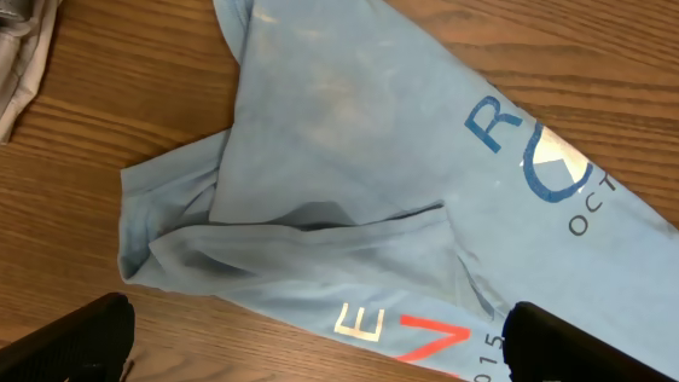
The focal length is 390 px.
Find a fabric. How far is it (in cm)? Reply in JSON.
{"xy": [386, 198], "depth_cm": 26.9}
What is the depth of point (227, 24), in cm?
23.9
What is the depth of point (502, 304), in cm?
27.7
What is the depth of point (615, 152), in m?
0.276
